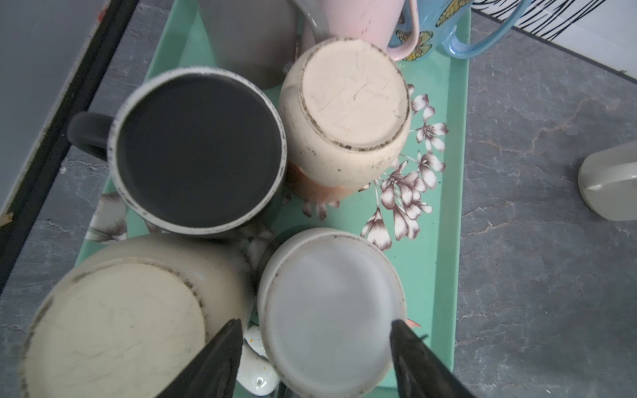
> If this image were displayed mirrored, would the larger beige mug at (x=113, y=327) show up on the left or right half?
right
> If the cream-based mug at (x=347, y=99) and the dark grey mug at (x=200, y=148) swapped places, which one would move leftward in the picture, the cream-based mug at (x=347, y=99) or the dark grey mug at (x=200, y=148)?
the cream-based mug
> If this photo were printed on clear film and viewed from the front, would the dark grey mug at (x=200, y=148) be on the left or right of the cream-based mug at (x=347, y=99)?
left
